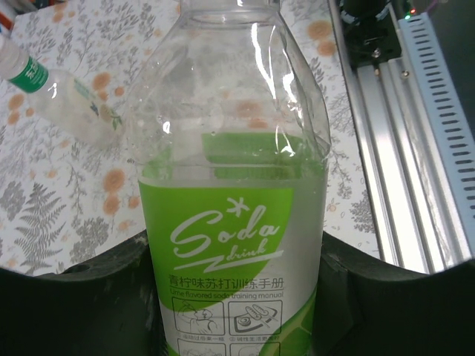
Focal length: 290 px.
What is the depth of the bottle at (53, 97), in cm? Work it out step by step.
Actual size ≈ 7.0 cm
Endpoints: (42, 116), (69, 72)
Apparent size = √((69 - 42)² + (116 - 72)²) = 52 px
Depth = focal length × actual size / apparent size = 290 × 7.0 / 52 = 39.0 cm
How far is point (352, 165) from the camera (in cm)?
37.9
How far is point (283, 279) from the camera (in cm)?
7.8
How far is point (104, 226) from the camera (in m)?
0.442
